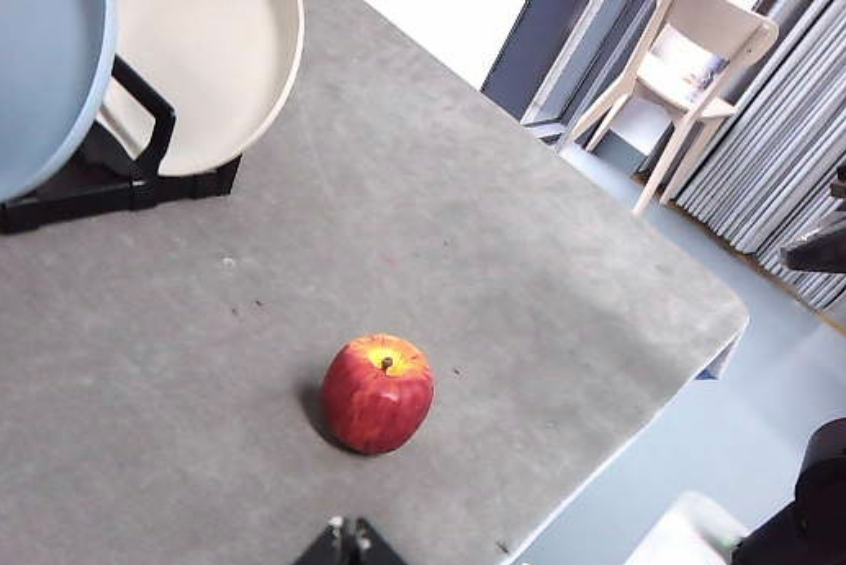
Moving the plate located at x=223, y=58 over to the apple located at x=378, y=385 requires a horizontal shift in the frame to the right.
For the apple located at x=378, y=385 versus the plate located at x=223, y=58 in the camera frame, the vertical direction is down.
